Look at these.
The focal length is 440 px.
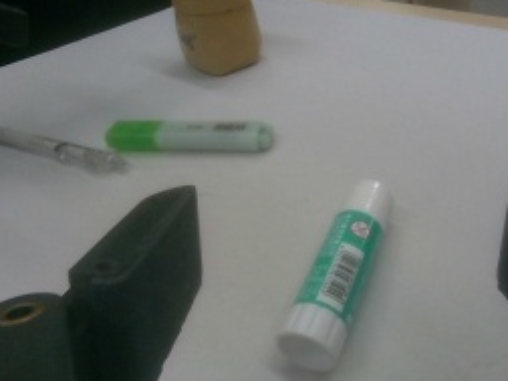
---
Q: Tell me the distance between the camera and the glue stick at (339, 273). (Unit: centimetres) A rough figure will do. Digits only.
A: 18
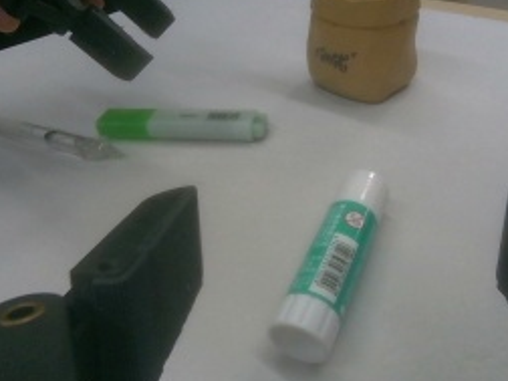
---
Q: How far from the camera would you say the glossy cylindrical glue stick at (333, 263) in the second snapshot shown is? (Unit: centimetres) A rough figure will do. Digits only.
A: 18
